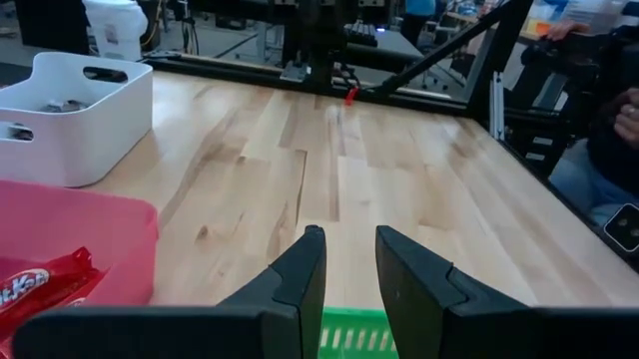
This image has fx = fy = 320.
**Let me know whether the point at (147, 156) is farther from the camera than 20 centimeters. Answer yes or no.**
Yes

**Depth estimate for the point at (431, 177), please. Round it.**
The point at (431, 177) is at a depth of 46 centimeters.

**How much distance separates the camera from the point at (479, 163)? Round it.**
The point at (479, 163) has a depth from the camera of 52 centimeters.

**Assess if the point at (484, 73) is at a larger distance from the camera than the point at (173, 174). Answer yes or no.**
Yes

